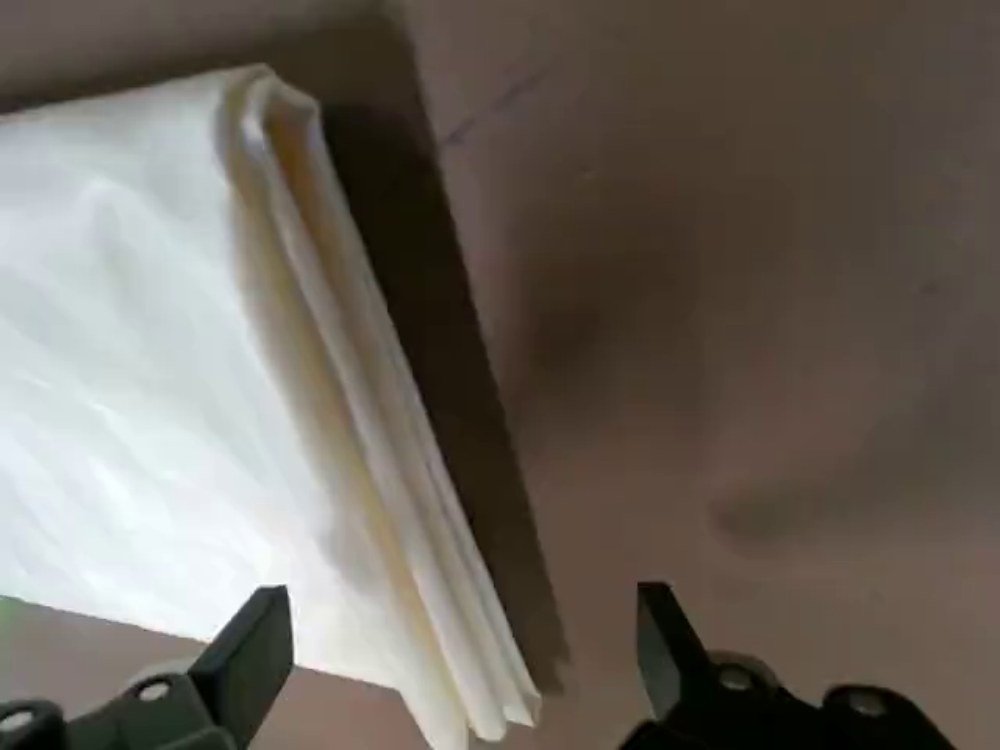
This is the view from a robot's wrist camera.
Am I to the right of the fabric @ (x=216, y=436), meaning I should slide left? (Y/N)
Y

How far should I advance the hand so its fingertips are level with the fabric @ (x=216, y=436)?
The along-axis distance from the fingertips to the fabric @ (x=216, y=436) works out to 13 mm.

